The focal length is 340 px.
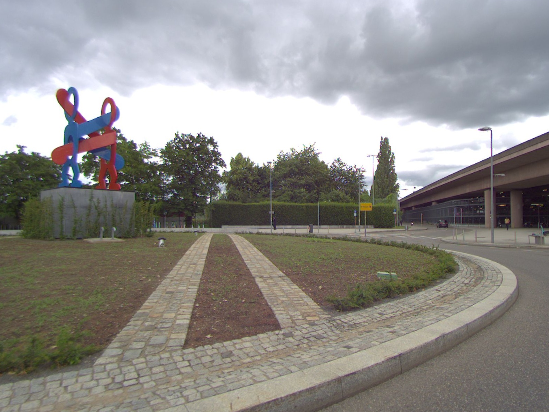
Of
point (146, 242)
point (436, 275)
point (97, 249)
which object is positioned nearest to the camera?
point (436, 275)

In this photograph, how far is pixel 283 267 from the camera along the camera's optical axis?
337 inches

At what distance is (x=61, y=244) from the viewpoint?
1339 centimetres

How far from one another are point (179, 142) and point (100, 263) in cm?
4680

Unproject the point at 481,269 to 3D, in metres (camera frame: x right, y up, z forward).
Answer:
(5.70, -1.68, 9.24)

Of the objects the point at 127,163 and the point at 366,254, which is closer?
the point at 366,254

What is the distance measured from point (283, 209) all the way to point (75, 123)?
130ft

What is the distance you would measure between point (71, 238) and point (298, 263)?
38.7 ft

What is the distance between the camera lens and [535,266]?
1113 cm

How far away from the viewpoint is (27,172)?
4854 centimetres

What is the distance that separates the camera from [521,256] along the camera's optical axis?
48.8 feet

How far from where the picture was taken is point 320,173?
202 feet

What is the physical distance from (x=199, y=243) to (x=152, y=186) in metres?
39.3

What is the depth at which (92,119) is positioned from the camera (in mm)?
18046

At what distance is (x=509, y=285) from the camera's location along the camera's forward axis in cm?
676

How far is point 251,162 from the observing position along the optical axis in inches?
2653

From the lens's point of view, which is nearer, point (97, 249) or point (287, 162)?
point (97, 249)

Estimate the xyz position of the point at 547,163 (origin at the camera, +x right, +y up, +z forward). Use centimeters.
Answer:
(3919, 583, 4804)

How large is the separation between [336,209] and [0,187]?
4782 cm

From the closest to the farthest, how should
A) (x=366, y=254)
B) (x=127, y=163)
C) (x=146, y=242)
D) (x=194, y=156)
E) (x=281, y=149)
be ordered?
(x=366, y=254)
(x=146, y=242)
(x=127, y=163)
(x=194, y=156)
(x=281, y=149)

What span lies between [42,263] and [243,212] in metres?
45.4

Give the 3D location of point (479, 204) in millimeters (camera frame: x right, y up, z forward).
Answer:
(47844, 278, 78427)

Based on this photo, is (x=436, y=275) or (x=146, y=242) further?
(x=146, y=242)
